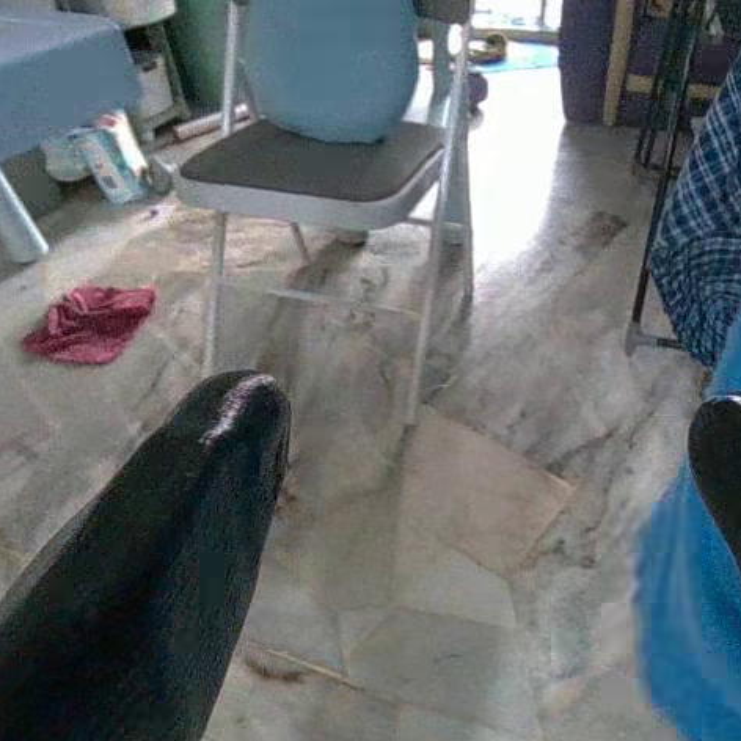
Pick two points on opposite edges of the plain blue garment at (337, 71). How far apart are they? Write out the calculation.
Actual span ≈ 26.8 cm
Edge pixels: (248, 71), (416, 71)
Apparent span = 416 - 248 = 168 px
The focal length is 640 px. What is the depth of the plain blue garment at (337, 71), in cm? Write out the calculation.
Distance from the camera = focal length × actual span / apparent span = 640 × 26.8 / 168 = 102.1 cm
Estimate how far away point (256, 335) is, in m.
1.28
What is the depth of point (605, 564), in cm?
91.6
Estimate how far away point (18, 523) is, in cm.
94.6
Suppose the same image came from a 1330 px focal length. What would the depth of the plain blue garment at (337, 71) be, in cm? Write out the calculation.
Distance from the camera = focal length × actual span / apparent span = 1330 × 26.8 / 168 = 212.2 cm
